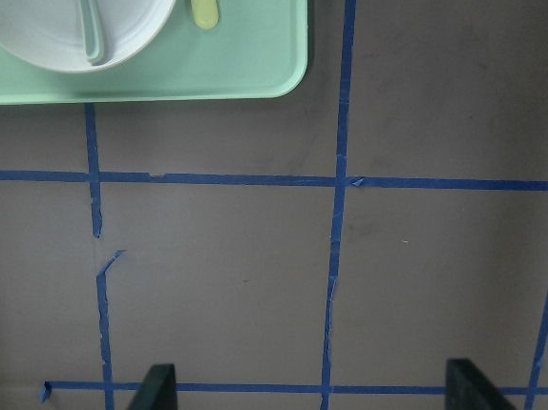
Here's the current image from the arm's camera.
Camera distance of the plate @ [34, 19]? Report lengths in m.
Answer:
0.398 meters or so.
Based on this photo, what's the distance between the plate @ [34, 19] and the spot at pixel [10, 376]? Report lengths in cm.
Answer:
Estimated: 37.4 centimeters.
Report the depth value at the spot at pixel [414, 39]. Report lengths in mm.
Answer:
It's 409 millimeters away.
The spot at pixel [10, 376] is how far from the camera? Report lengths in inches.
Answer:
19.1 inches from the camera.
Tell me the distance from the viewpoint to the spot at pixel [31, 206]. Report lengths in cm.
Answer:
It's about 43.9 centimeters away.
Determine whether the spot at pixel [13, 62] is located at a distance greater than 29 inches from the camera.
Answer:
No
